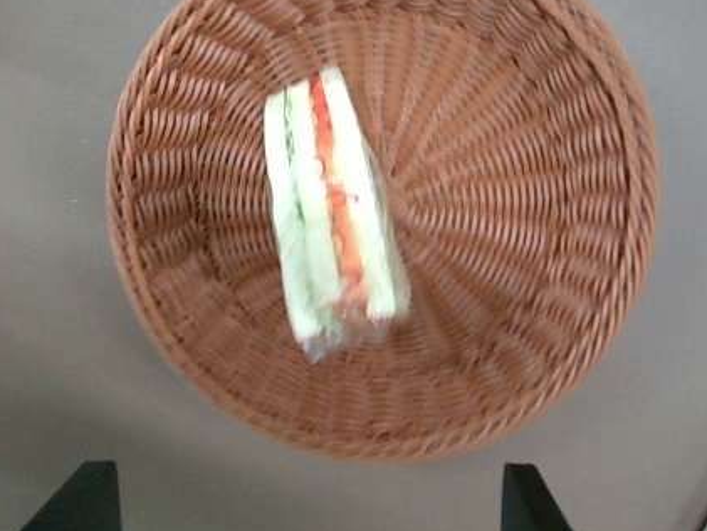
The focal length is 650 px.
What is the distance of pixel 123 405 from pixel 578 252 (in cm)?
31.0

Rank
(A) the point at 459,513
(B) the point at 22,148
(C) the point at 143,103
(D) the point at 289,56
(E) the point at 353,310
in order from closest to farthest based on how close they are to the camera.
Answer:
(E) the point at 353,310
(C) the point at 143,103
(D) the point at 289,56
(B) the point at 22,148
(A) the point at 459,513

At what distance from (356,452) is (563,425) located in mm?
147

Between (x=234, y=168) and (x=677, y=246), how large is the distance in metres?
0.274

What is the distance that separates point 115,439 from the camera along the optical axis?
448 millimetres

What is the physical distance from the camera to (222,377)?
38.1 cm

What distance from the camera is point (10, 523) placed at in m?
0.469

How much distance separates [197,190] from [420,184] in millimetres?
133

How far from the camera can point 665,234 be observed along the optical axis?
1.295ft

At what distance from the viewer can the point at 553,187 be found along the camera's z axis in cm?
37.9

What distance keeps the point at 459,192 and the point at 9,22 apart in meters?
0.283

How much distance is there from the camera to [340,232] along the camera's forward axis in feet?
0.982

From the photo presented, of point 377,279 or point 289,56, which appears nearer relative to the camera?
point 377,279

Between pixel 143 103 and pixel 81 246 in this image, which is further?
pixel 81 246

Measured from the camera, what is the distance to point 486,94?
1.206ft

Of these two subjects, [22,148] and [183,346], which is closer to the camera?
[183,346]

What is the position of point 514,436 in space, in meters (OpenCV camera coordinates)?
(0.108, 0.114, 0.432)

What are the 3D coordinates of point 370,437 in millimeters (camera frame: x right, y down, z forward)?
(10, 101, 381)

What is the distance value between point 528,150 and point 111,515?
0.300 metres

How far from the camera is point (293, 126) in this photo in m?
0.340

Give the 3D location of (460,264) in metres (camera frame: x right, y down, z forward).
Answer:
(0.065, 0.000, 0.389)

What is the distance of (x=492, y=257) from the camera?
0.388 meters

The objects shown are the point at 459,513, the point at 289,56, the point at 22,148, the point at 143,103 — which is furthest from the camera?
the point at 459,513
